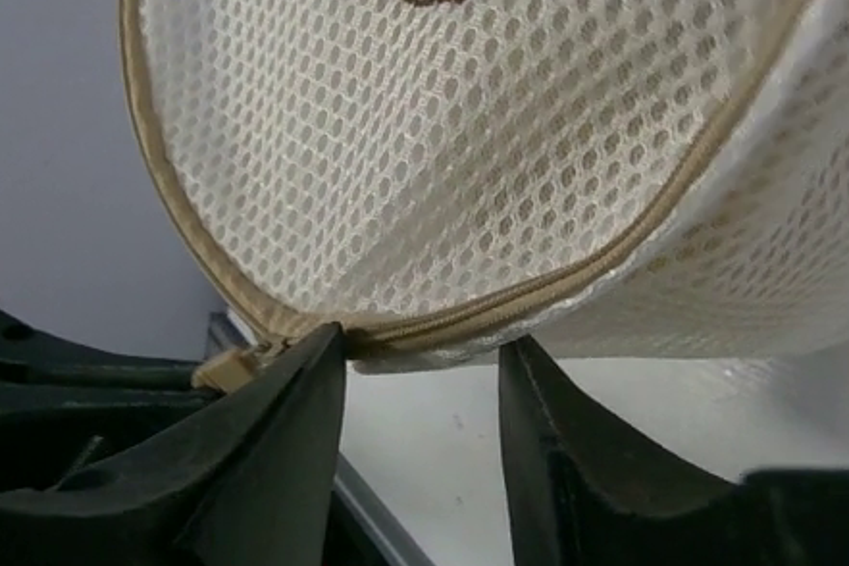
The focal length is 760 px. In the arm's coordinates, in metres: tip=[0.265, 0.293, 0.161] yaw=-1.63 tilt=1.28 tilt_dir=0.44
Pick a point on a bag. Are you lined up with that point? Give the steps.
Bag: at (659, 74)
Where the gripper would land if lowered vertically: (420, 342)
Gap right in the picture ≈ 0.057 m
Gap up in the picture ≈ 0.038 m
Picture right, in the arm's axes = (cos(yaw), sin(yaw)) = (cos(-1.63), sin(-1.63)) = (-0.059, -0.998)
Picture up, in the arm's axes = (-sin(yaw), cos(yaw)) = (0.998, -0.059)
Move = gap right × picture right + gap up × picture up = 0.057 × (-0.059, -0.998) + 0.038 × (0.998, -0.059) = (0.035, -0.059) m
New position = tip + move = (0.265, 0.293) + (0.035, -0.059) = (0.300, 0.234) m
Length of the move = √(0.035² + (-0.059)²) = 0.069 m
Lined up (within 0.02 m)? 0.069 ≥ 0.02, so no
